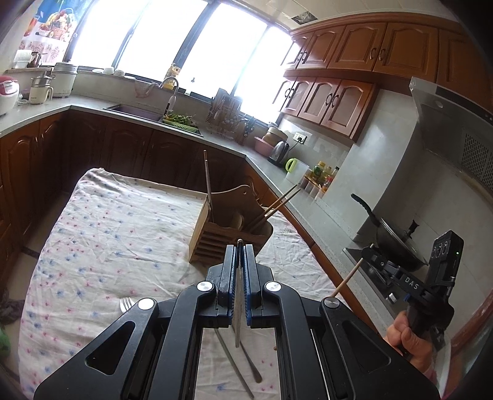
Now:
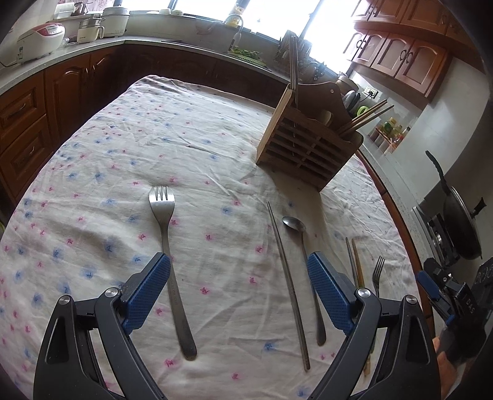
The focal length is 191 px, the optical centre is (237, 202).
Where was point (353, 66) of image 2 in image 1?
[282, 115]
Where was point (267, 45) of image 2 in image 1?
[200, 106]
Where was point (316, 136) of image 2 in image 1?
[232, 238]
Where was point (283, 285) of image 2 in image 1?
[221, 350]
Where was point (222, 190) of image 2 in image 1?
[167, 293]
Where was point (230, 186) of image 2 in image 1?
[172, 288]
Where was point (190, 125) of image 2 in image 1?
[133, 234]
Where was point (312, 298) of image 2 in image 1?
[243, 355]
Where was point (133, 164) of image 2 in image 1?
[101, 281]
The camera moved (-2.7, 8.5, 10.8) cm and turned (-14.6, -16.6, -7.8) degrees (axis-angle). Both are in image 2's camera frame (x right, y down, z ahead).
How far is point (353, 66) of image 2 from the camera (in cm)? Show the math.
Same point in image 1: (282, 115)
Lens distortion: too large to triangulate
Depth by eye ~ 136.9 cm
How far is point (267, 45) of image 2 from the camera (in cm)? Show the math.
Same point in image 1: (200, 106)
Lens distortion: too large to triangulate
Depth by eye ~ 123.6 cm
